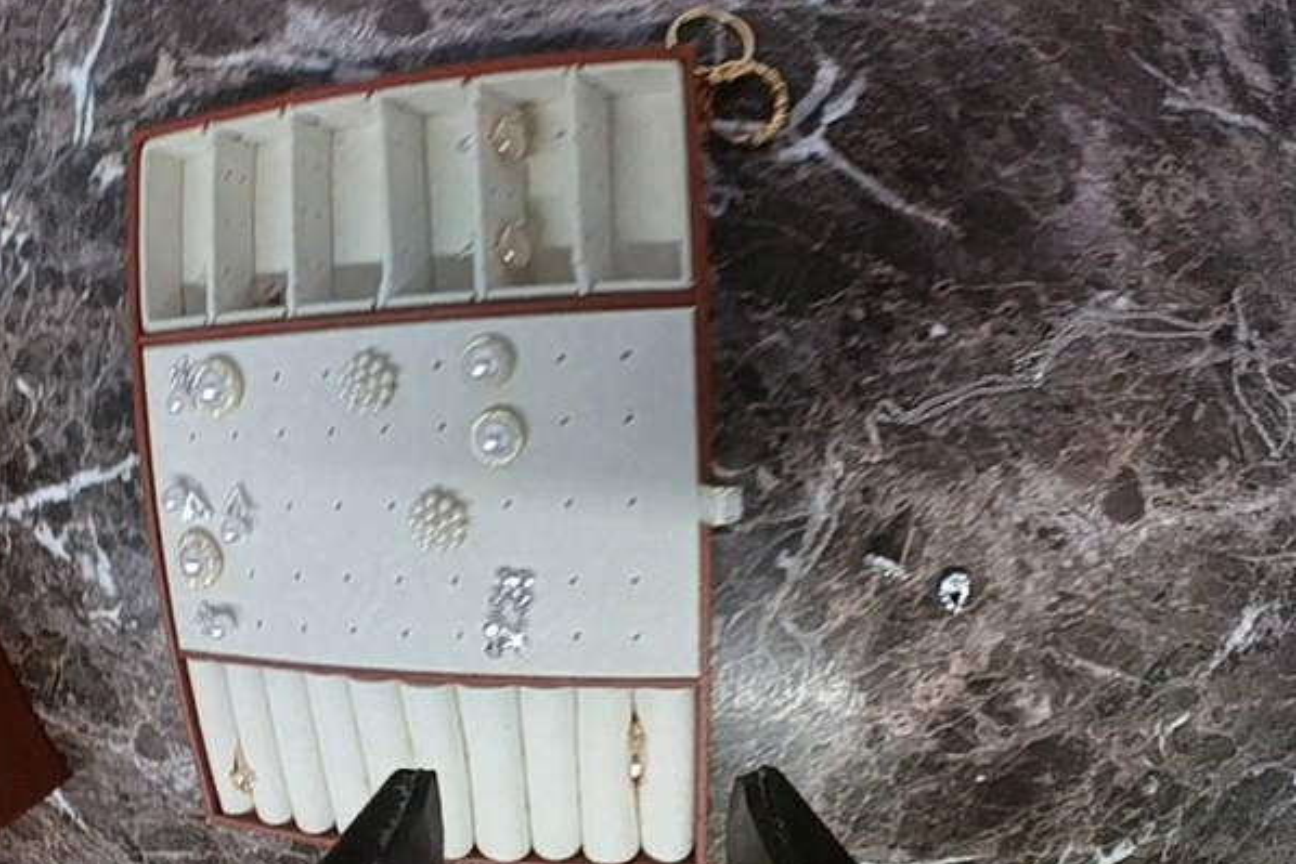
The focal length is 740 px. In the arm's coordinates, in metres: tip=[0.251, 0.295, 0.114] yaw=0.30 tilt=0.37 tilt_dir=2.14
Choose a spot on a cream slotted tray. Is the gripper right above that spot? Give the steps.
Cream slotted tray: pixel (603, 406)
Going straight down, the gripper lands at: (619, 618)
Offset right in the image: about -0.004 m
Offset up in the image: about 0.049 m
Image right, in the arm's axes = (cos(yaw), sin(yaw)) = (cos(0.30), sin(0.30)) = (0.955, 0.296)
Image up, in the arm's axes = (-sin(yaw), cos(yaw)) = (-0.296, 0.955)
Move = offset right * image right + offset up * image up = -0.004 * (0.955, 0.296) + 0.049 * (-0.296, 0.955) = (-0.018, 0.046) m
Goal = tip + move = (0.251, 0.295) + (-0.018, 0.046) = (0.233, 0.341) m
Length of the move = sqrt((-0.018)^2 + 0.046^2) = 0.049 m
Lined up (within 0.02 m)? 0.049 >= 0.02, so no
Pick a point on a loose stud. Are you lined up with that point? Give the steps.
Loose stud: pixel (954, 590)
Going straight down, the gripper lands at: (619, 618)
Offset right in the image: about 0.091 m
Offset up in the image: about -0.001 m
Image right, in the arm's axes = (cos(yaw), sin(yaw)) = (cos(0.30), sin(0.30)) = (0.955, 0.296)
Image up, in the arm's axes = (-sin(yaw), cos(yaw)) = (-0.296, 0.955)
Move = offset right * image right + offset up * image up = 0.091 * (0.955, 0.296) + (-0.001) * (-0.296, 0.955) = (0.087, 0.026) m
Goal = tip + move = (0.251, 0.295) + (0.087, 0.026) = (0.338, 0.321) m
Length of the move = sqrt(0.087^2 + 0.026^2) = 0.091 m
Lined up (within 0.02 m)? 0.091 >= 0.02, so no
